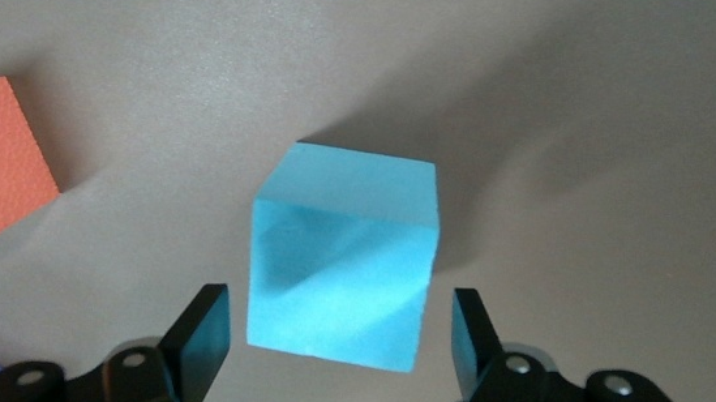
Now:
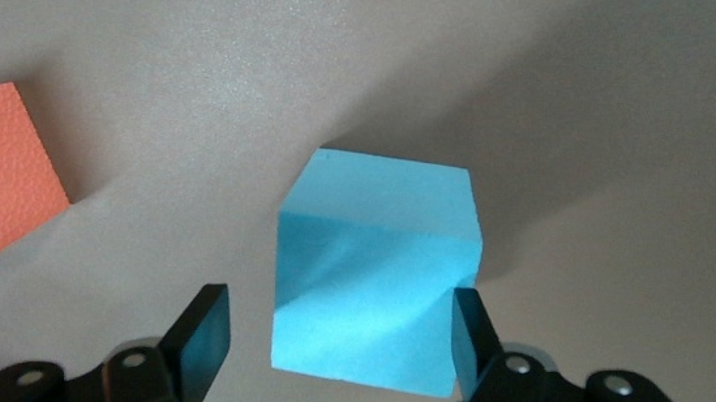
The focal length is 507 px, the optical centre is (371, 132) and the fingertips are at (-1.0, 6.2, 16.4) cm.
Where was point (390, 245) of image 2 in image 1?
[356, 231]
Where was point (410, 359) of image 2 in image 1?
[375, 336]
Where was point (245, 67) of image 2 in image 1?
[227, 65]
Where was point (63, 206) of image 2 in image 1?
[53, 195]
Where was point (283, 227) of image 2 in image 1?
[258, 215]
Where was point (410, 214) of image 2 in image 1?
[375, 203]
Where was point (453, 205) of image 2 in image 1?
[416, 195]
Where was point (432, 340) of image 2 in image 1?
[394, 318]
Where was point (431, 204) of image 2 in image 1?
[396, 194]
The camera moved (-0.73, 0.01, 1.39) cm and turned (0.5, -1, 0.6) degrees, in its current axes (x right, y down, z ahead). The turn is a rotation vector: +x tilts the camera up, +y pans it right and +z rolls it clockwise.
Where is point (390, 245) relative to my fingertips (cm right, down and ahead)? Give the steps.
Same point in image 1: (356, 231)
Lens distortion: small
Corrected for the turn = (356, 231) rotated by (-0.5, 1, -0.6) degrees = (366, 236)
Parallax in x = 366 - 390 = -24 px
Pixels from centre = 366 - 371 = -5 px
Depth = (focal length * move right - pixels from centre * move ahead) / parallax = (507 * (-0.73) - (-5) * 1.39) / (-24) = (-370.11 - (-6.95)) / (-24) = -363.16 / (-24) = 15.1 cm
Right of the camera = (x - centre x) * depth / focal length = (390 - 371) * 15.1 / 507 = 0.6 cm
Down from the camera = (y - centre y) * depth / focal length = (245 - 132) * 15.1 / 507 = 3.4 cm
From the fingertips = (right, down, depth) - fingertips = (0.6, 3.4, 15.1) - (-1.0, 6.2, 16.4) = (1.6, -2.8, -1.3) cm
Between the fingers? no
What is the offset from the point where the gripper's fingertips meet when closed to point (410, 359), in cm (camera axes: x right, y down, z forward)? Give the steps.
Same point in image 1: (375, 336)
Lens distortion: small
Corrected for the turn = (375, 336) rotated by (-0.5, 1, -0.6) degrees = (386, 341)
Parallax in x = 386 - 410 = -24 px
Pixels from centre = 386 - 371 = 15 px
Depth = (focal length * move right - pixels from centre * move ahead) / parallax = (507 * (-0.73) - 15 * 1.39) / (-24) = (-370.11 - 20.85) / (-24) = -390.96 / (-24) = 16.3 cm
Right of the camera = (x - centre x) * depth / focal length = (410 - 371) * 16.3 / 507 = 1.3 cm
Down from the camera = (y - centre y) * depth / focal length = (359 - 132) * 16.3 / 507 = 7.3 cm
From the fingertips = (right, down, depth) - fingertips = (1.3, 7.3, 16.3) - (-1.0, 6.2, 16.4) = (2.3, 1.1, -0.1) cm
Between the fingers? maybe
